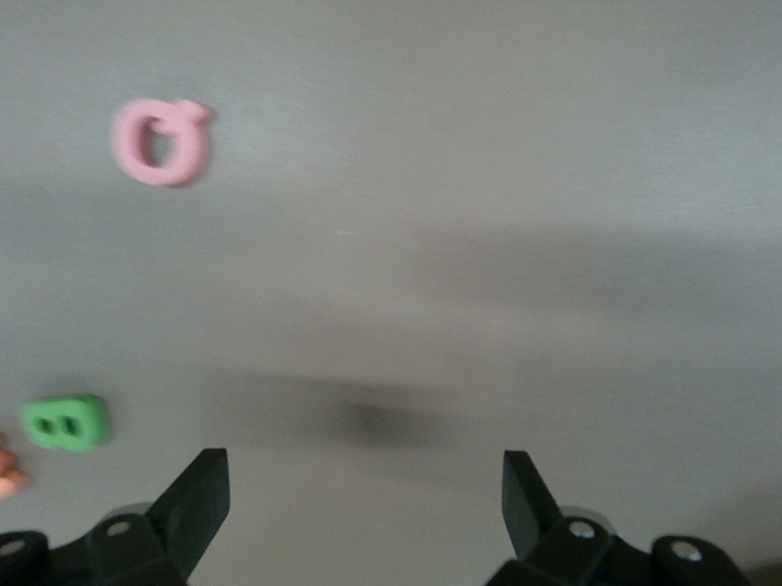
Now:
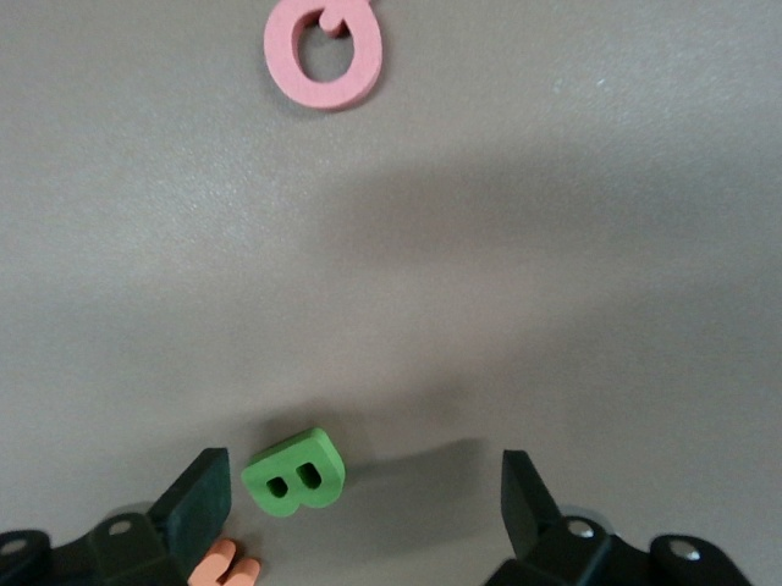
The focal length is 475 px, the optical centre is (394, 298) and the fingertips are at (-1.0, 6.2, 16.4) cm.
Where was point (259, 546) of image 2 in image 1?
[27, 464]
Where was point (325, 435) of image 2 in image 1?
[97, 402]
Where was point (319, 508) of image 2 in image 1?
[78, 451]
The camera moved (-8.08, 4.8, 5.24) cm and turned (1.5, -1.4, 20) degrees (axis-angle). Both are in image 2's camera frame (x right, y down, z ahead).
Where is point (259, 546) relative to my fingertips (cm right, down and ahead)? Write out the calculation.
Same point in image 1: (27, 464)
Lens distortion: small
Without the rotation = (27, 464) rotated by (-1.5, 1.4, -20) degrees = (121, 589)
Shift in x = 121 - 259 = -138 px
Pixels from centre = 121 - 394 = -273 px
Depth = (focal length * move right - pixels from centre * move ahead) / shift = (475 * (-8.08) - (-273) * 5.24) / (-138) = (-3838 - (-1430.52)) / (-138) = -2407.48 / (-138) = 17.4 cm
Right of the camera = (x - centre x) * depth / focal length = (259 - 394) * 17.4 / 475 = -4.9 cm
Down from the camera = (y - centre y) * depth / focal length = (546 - 298) * 17.4 / 475 = 9.1 cm
From the fingertips = (right, down, depth) - fingertips = (-4.9, 9.1, 17.4) - (-1.0, 6.2, 16.4) = (-3.9, 2.9, 1.0) cm
Would the fingertips close on that exact spot? no
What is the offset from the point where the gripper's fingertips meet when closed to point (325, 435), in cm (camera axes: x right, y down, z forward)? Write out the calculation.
Same point in image 1: (97, 402)
Lens distortion: small
Without the rotation = (97, 402) rotated by (-1.5, 1.4, -20) degrees = (165, 506)
Shift in x = 165 - 325 = -160 px
Pixels from centre = 165 - 394 = -229 px
Depth = (focal length * move right - pixels from centre * move ahead) / shift = (475 * (-8.08) - (-229) * 5.24) / (-160) = (-3838 - (-1199.96)) / (-160) = -2638.04 / (-160) = 16.5 cm
Right of the camera = (x - centre x) * depth / focal length = (325 - 394) * 16.5 / 475 = -2.4 cm
Down from the camera = (y - centre y) * depth / focal length = (435 - 298) * 16.5 / 475 = 4.8 cm
From the fingertips = (right, down, depth) - fingertips = (-2.4, 4.8, 16.5) - (-1.0, 6.2, 16.4) = (-1.4, -1.4, 0.1) cm
Would the fingertips close on that exact spot? maybe
